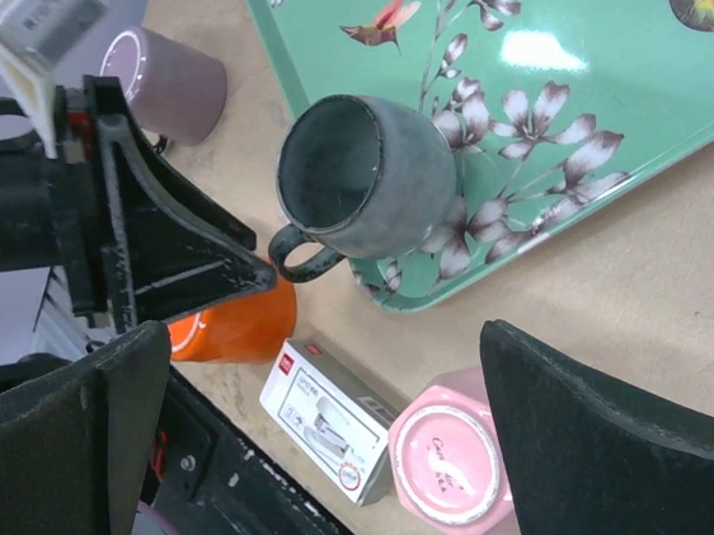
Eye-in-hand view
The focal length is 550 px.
Which way should the camera turn, right or left, for the orange mug at [235, 332] to still be visible after whatever is at the centre of the current view has left the frame? -> left
Looking from the bottom of the picture upward, is the grey-blue mug at [348, 176] seen later than the faceted pink mug at [452, 487]? -> yes
After releasing the grey-blue mug at [348, 176], which way in the camera image should the wrist move to get to the orange mug at [235, 332], left or right? -> left
Relative to the tray at [579, 75], is steering to the left a move away from or toward it? -> away from
If the orange mug at [235, 332] were moved to exactly where the faceted pink mug at [452, 487] is, would it look smaller in the photo? -> no
If a depth image from this camera shows near things brighter, would the grey-blue mug at [348, 176] appear darker than the faceted pink mug at [452, 487]? -> yes
